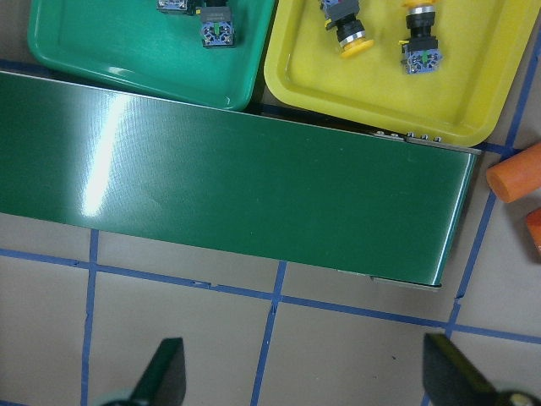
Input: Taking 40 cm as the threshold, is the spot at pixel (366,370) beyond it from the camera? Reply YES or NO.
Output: YES
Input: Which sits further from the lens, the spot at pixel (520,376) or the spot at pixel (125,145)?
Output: The spot at pixel (520,376) lies farther out.
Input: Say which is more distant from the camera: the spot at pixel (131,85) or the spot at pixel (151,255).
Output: That would be the spot at pixel (151,255).
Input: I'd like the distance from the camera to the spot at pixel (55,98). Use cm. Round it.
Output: I'd estimate 40 cm.
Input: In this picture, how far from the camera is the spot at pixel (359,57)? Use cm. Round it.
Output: Close to 45 cm.
